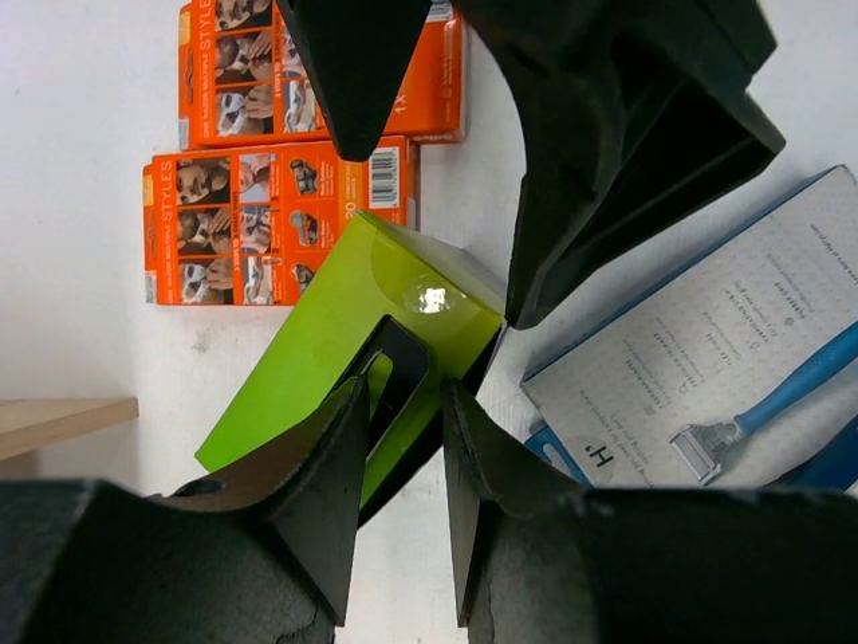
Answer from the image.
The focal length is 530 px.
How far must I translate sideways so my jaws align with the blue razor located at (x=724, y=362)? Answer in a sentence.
It comes to 6.1 inches to the right.

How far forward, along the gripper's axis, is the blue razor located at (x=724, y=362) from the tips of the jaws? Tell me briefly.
3.0 inches ahead.

